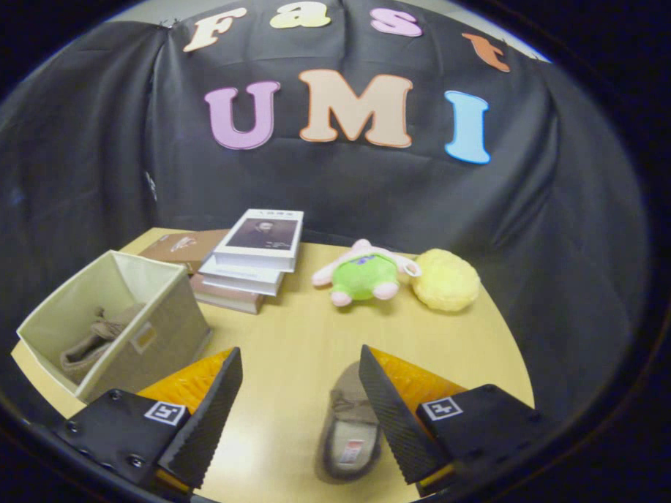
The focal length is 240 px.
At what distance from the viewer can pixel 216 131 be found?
704 mm

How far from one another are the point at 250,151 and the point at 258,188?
16.2 centimetres

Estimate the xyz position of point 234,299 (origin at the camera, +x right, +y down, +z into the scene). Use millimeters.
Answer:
(-195, 107, 430)

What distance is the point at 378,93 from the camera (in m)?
0.603

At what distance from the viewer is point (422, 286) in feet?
1.653

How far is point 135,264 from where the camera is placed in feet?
0.987

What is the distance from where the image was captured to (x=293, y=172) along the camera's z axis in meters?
0.784

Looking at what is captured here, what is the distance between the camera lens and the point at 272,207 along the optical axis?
85.7 cm

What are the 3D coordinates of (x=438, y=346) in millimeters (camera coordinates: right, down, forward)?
(209, 207, 406)

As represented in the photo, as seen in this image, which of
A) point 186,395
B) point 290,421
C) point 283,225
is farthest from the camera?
point 283,225

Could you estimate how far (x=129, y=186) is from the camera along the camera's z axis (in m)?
0.667

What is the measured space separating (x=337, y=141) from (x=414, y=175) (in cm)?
28.3

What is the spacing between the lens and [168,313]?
0.254 metres

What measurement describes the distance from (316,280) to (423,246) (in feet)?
1.656

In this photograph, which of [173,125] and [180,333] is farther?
[173,125]

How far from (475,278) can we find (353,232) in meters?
0.497

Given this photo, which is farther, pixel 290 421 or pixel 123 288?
pixel 123 288

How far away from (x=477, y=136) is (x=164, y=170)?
4.007ft

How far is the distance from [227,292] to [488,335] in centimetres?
57.0

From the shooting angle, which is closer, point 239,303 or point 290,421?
point 290,421

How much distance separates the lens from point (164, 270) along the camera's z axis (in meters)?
0.294

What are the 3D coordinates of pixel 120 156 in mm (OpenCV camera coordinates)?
(-813, -449, 574)

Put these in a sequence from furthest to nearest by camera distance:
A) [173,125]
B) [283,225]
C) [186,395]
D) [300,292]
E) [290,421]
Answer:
[173,125] → [283,225] → [300,292] → [290,421] → [186,395]
